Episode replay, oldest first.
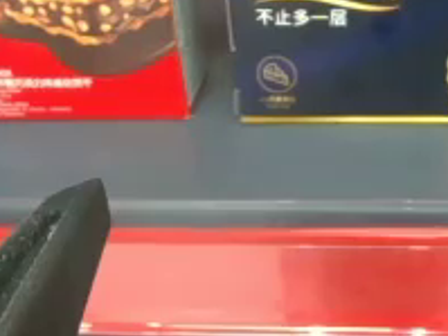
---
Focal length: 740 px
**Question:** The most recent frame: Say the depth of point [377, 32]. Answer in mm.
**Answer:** 282

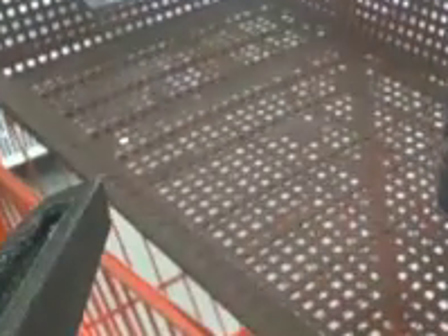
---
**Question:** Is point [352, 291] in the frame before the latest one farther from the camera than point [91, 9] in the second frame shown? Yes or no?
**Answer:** No.

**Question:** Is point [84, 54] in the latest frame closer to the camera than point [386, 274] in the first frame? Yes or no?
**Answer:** No.

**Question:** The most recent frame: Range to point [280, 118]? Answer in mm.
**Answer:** 575

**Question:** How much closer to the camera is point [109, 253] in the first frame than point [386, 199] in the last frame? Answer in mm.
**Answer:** 216

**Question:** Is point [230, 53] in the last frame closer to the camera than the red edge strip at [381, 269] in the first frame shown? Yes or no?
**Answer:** No.

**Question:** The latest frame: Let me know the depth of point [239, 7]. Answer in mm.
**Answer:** 739

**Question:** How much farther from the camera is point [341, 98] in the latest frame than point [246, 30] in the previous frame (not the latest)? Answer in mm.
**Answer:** 298

